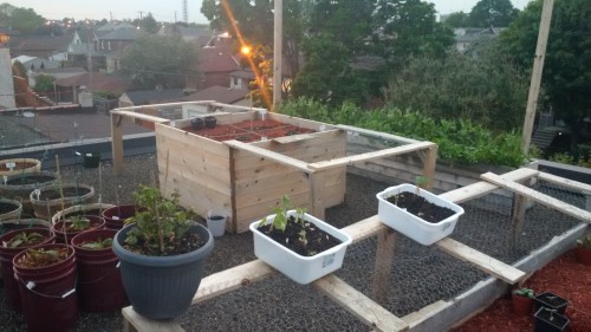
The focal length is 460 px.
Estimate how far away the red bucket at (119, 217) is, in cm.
378.9
